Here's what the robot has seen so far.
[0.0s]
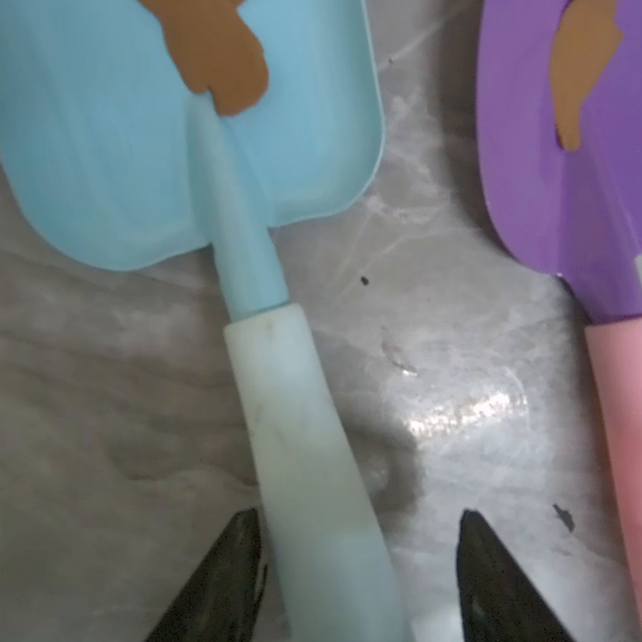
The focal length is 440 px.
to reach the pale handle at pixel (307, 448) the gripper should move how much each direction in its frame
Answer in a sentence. The fingertips need to go 0.4 inches left, 1.0 inches up and 0.0 inches forward.
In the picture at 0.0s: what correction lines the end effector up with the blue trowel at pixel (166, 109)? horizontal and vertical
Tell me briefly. Move 1.6 inches left and 3.1 inches up.
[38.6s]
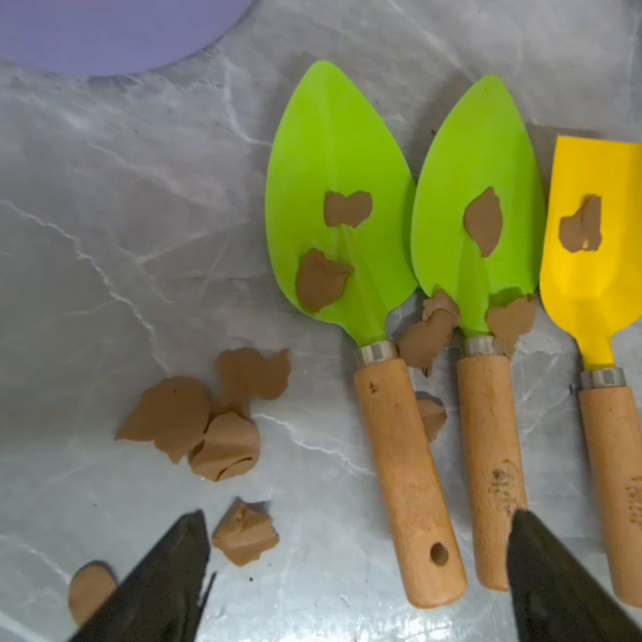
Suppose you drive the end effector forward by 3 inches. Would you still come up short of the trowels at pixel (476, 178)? yes
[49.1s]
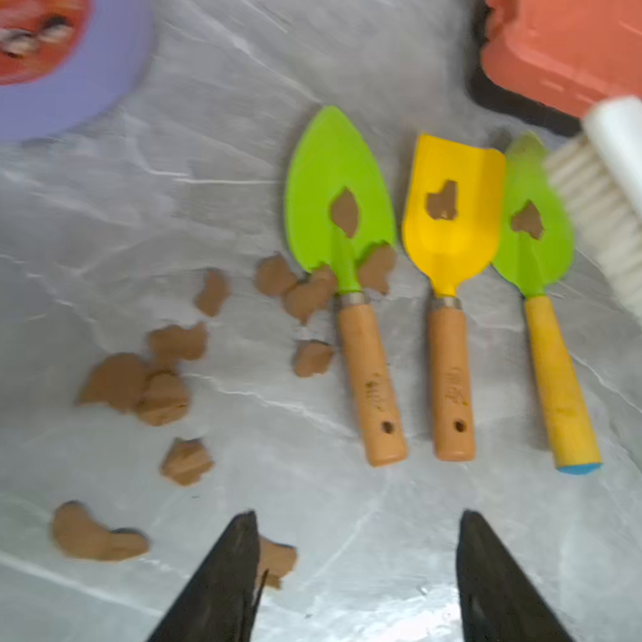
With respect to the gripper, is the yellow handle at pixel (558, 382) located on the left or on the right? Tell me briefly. Right for the yellow handle at pixel (558, 382).
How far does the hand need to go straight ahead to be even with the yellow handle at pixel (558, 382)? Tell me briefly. 6.0 inches in the pointing direction.
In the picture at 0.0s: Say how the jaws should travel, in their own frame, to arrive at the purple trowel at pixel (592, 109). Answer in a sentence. The purple trowel at pixel (592, 109) is 2.4 inches right, 3.0 inches up and 2.2 inches forward.
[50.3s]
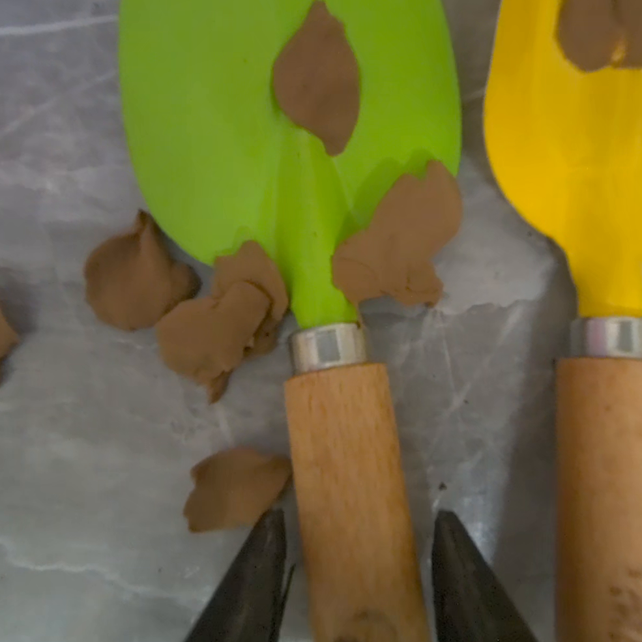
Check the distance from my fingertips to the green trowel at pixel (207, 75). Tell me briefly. 3.9 inches from the fingertips.
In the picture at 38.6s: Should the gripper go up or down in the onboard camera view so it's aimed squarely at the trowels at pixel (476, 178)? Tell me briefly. Move up in the image.
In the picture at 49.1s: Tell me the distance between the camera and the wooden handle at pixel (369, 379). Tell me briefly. Roughly 9.1 inches.
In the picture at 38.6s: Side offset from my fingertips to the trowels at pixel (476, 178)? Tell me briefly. 2.3 inches right.
